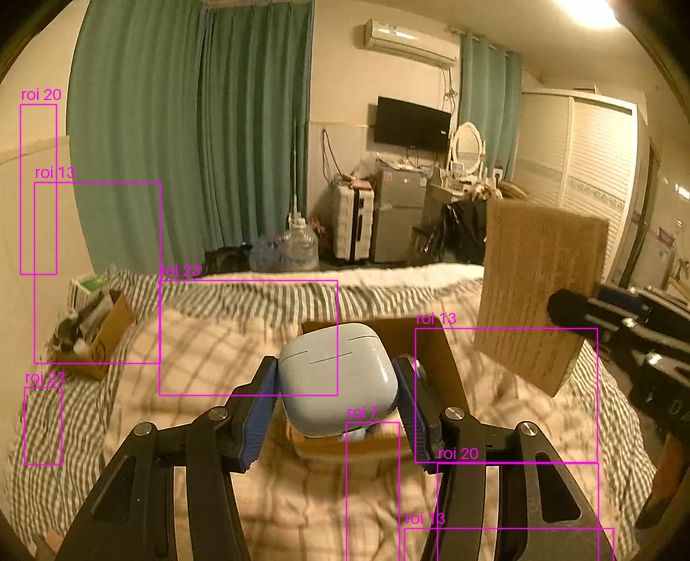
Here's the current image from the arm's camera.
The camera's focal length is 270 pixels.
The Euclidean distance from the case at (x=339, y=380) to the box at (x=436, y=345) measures 0.34 meters.
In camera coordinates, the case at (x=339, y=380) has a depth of 0.10 meters.
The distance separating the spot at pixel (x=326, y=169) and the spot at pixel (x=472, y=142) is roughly 1.48 meters.
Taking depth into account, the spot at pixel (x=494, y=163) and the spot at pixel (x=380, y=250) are 1.65 meters apart.
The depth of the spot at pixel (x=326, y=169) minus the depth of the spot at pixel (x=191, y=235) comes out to 0.32 meters.
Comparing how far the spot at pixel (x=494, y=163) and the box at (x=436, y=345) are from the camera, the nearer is the box at (x=436, y=345).
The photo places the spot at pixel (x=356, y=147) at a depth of 2.03 meters.
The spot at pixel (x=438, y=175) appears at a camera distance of 2.10 meters.
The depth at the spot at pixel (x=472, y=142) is 2.02 meters.
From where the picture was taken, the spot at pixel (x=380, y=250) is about 2.16 meters away.
